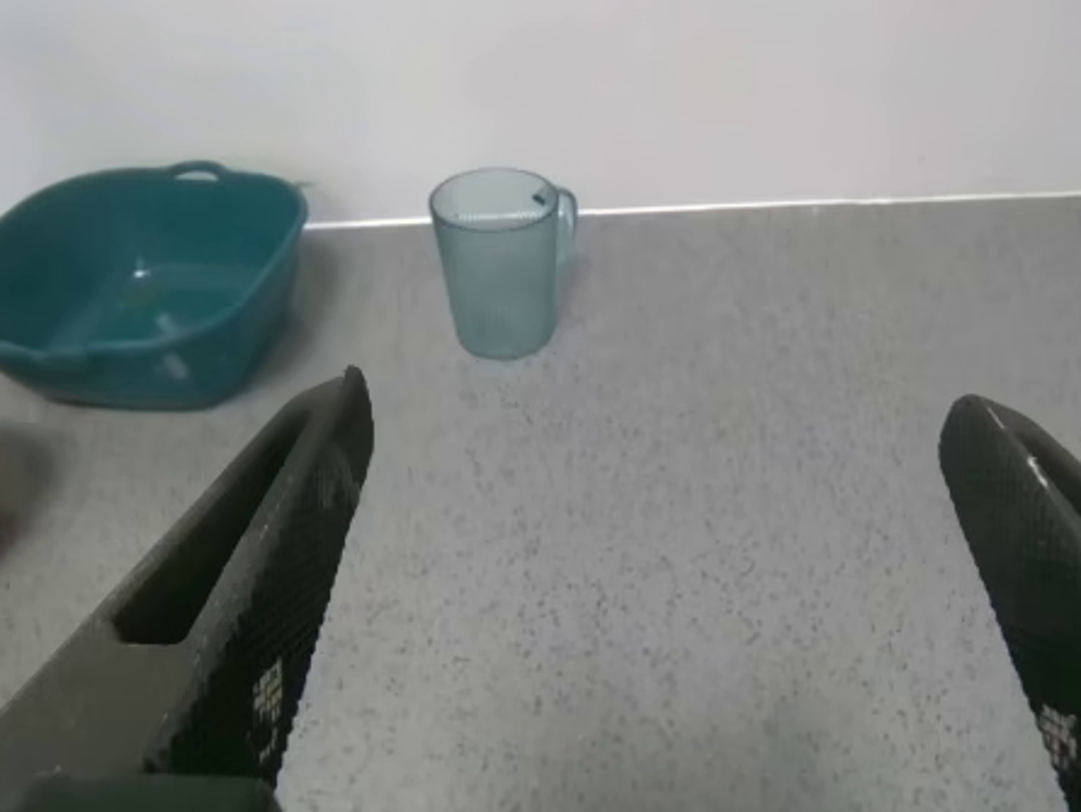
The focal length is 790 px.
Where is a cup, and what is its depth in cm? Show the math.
Location: (496, 261)
Opposite edges: (495, 168), (532, 354)
Size in the image = sqrt((532 - 495)**2 + (354 - 168)**2) = 190 px
True size ~ 13.0 cm
Depth = focal length * true size / size in the image = 790 * 13.0 / 190 = 54.1 cm
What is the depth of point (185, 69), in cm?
59.2
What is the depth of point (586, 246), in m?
0.669
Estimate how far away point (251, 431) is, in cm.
51.2
